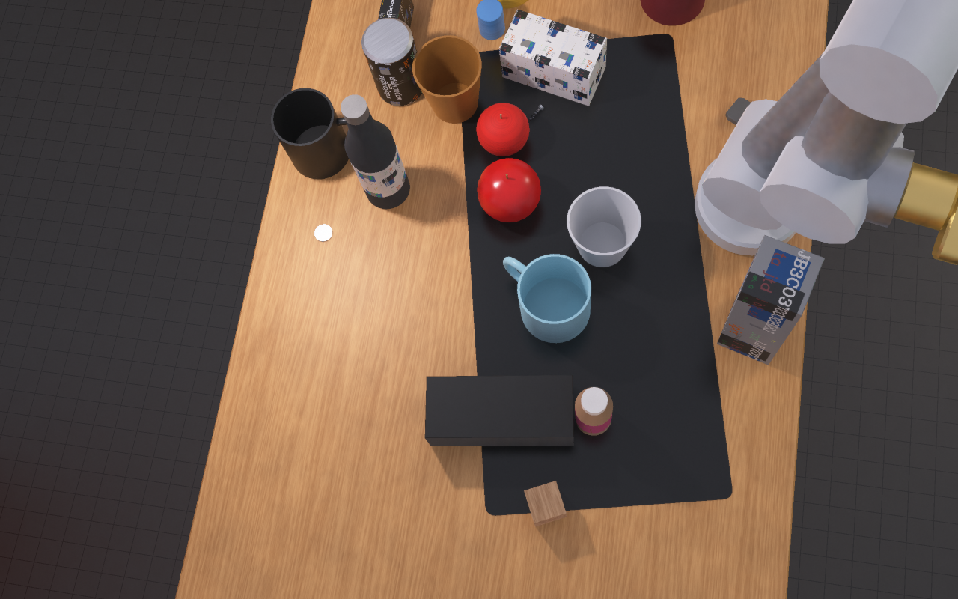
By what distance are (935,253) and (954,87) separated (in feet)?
4.040

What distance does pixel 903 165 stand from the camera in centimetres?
105.5

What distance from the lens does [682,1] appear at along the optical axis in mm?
1421

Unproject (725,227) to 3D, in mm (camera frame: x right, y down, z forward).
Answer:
(307, -89, 1345)

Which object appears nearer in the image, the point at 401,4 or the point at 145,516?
the point at 401,4

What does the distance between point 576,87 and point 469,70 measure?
0.144 metres

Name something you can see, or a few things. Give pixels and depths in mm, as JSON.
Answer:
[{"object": "coin", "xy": [323, 233], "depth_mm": 1427}, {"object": "bottle", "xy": [593, 411], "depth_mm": 1224}]

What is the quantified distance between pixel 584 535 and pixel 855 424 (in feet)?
2.873

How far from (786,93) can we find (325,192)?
62.7 centimetres

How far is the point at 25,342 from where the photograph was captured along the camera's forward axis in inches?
84.47

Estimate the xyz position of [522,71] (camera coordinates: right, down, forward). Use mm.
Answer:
(57, -303, 1436)

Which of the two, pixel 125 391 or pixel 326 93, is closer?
pixel 326 93

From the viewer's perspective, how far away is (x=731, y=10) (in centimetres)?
147.6

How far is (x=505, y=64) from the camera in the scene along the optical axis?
1438 millimetres

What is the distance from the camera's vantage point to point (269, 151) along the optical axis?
2227 millimetres

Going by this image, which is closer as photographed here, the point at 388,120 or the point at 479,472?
the point at 479,472

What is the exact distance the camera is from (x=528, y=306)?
1369mm

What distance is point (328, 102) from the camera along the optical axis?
4.523 feet
